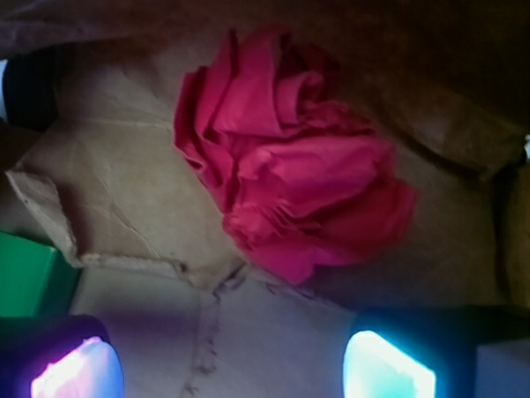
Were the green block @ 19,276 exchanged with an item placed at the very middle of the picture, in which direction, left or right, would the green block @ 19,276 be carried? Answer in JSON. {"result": "right"}
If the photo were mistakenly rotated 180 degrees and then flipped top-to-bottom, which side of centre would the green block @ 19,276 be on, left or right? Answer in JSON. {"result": "right"}
